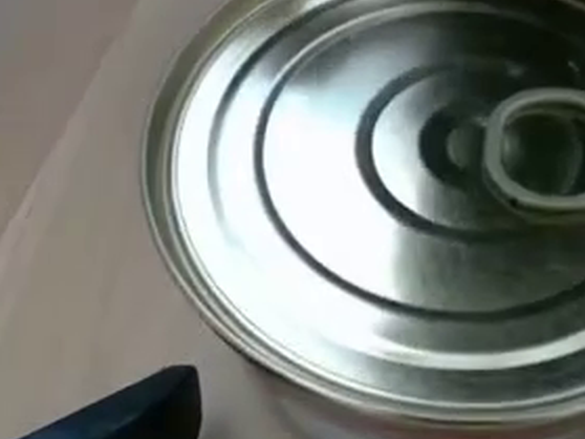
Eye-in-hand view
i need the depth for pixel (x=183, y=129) 9.7 cm
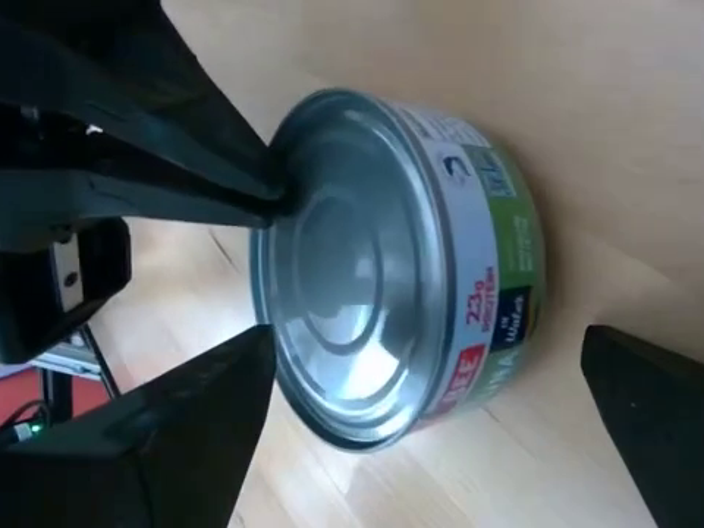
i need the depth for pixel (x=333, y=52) 14.7 cm
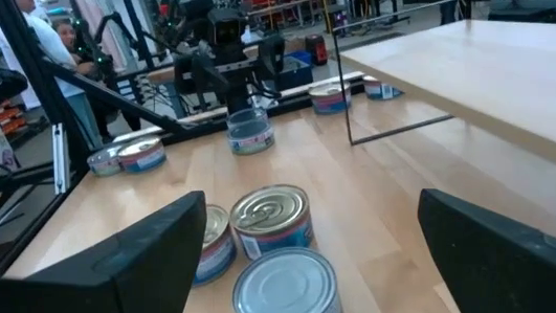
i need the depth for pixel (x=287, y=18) 361.8 cm
